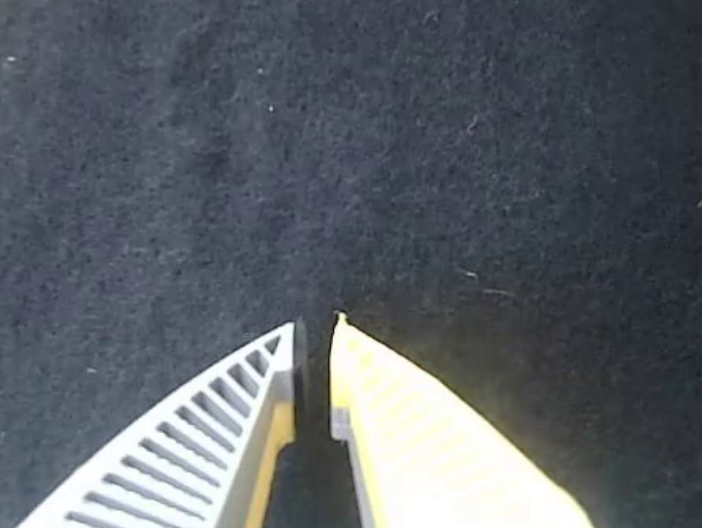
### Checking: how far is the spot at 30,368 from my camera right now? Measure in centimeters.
14.0 centimeters

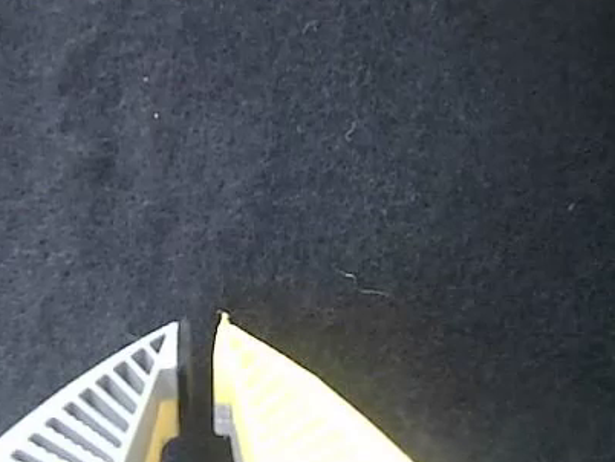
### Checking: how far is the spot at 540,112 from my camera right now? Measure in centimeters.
14.7 centimeters

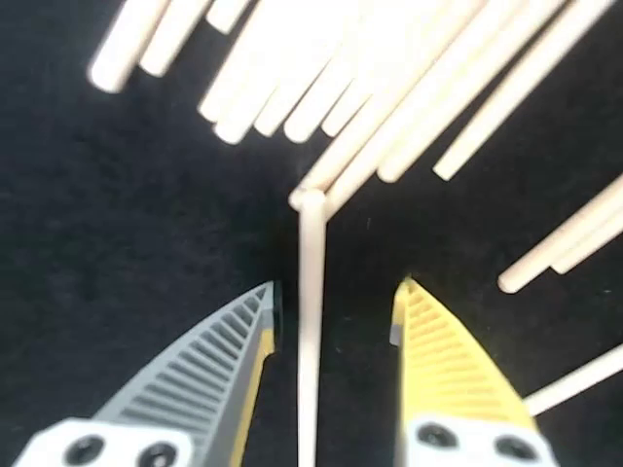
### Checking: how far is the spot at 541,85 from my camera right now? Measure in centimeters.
9.1 centimeters

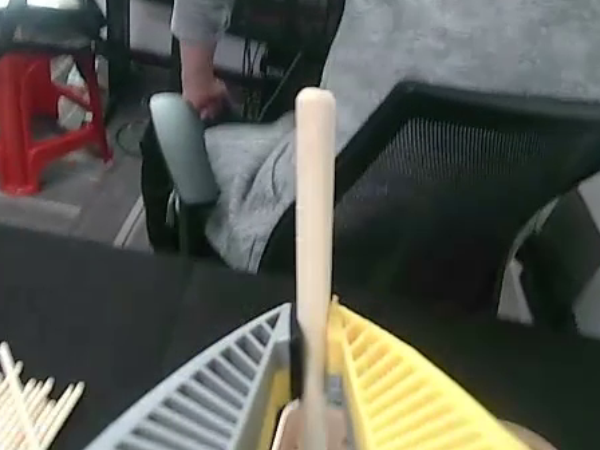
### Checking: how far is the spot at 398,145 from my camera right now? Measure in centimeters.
60.3 centimeters

